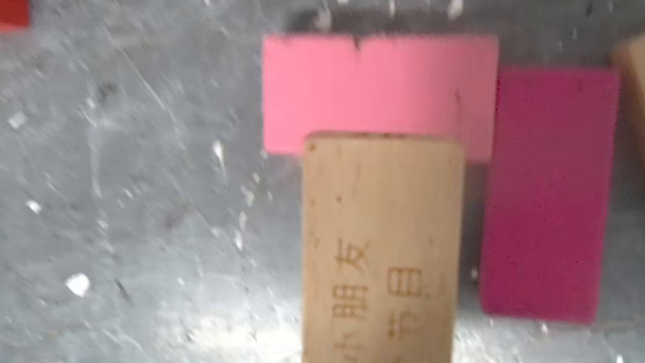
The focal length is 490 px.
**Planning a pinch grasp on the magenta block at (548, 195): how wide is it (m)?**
0.03

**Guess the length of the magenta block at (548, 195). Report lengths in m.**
0.06

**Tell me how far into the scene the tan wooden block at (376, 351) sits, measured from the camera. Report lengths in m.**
0.08

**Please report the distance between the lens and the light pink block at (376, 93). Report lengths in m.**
0.12

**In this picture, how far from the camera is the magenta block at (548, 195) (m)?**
0.12

